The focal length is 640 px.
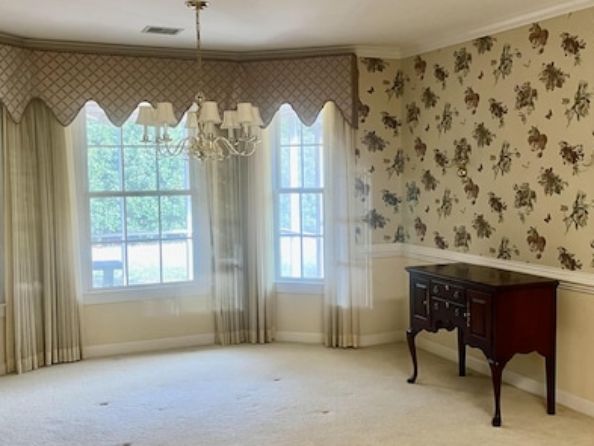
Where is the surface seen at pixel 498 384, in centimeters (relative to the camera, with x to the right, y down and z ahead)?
(116, 93, 368)

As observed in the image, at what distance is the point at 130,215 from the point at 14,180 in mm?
949

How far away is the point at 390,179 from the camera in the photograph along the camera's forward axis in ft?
17.9

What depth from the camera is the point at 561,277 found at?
3890 millimetres

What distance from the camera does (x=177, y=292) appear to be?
5.62 meters

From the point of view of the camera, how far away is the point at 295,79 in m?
5.30

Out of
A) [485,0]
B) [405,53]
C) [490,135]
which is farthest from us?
[405,53]

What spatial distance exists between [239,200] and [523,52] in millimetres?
2682

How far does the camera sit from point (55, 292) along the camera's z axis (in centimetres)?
518

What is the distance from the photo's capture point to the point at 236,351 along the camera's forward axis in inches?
213

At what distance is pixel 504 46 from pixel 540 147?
770 millimetres

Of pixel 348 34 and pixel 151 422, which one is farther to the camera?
pixel 348 34

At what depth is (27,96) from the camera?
16.2ft

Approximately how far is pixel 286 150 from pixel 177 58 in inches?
47.0

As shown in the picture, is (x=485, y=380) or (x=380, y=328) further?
(x=380, y=328)

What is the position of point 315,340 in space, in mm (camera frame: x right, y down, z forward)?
(163, 1011, 5614)

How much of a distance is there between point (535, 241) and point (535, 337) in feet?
2.14

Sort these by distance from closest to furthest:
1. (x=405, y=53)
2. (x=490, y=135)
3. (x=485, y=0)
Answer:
(x=485, y=0) < (x=490, y=135) < (x=405, y=53)

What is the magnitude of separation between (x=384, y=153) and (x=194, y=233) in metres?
1.78

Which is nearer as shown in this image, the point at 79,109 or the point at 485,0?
the point at 485,0

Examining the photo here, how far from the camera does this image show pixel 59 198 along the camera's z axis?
16.8 ft

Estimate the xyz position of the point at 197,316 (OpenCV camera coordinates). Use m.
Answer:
(-0.85, 0.80, 5.70)

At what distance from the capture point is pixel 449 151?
4.86 meters
